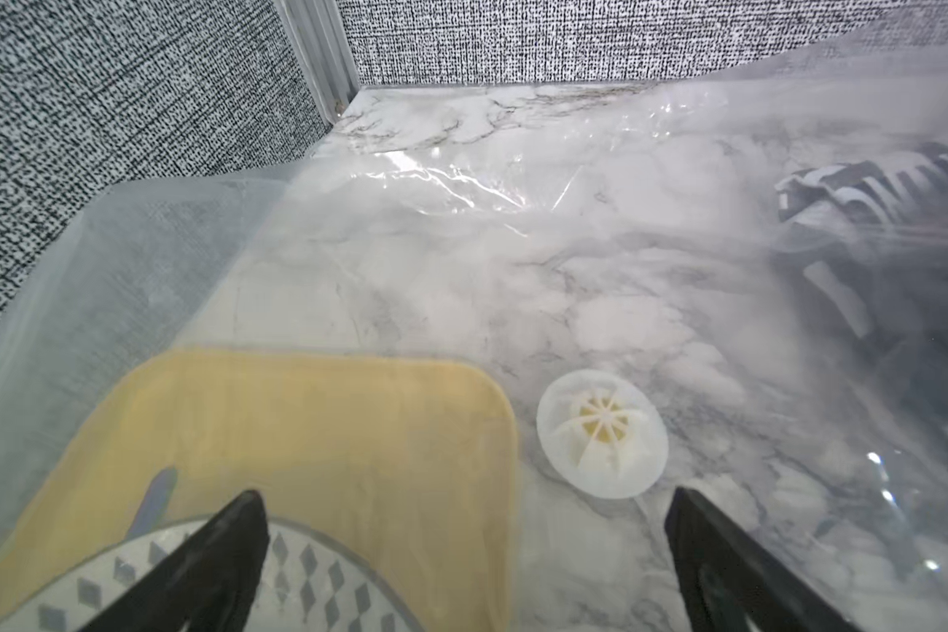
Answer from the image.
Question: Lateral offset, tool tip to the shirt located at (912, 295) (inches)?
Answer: 8.6 to the right

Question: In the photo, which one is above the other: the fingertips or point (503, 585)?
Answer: the fingertips

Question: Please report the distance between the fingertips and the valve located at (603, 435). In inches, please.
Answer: 4.2

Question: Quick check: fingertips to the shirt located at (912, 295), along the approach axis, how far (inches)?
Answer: 4.4

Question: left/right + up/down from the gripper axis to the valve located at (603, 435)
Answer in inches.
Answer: 2.4 to the right and 2.0 down

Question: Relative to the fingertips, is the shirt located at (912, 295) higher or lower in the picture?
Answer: higher

